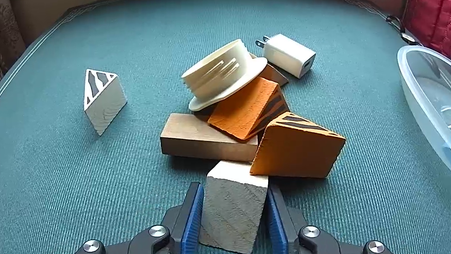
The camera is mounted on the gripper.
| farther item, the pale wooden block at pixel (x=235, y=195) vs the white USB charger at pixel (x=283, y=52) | The white USB charger |
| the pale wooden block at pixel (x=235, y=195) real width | 3 centimeters |
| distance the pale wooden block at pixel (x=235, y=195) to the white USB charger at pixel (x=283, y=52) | 14 centimeters |
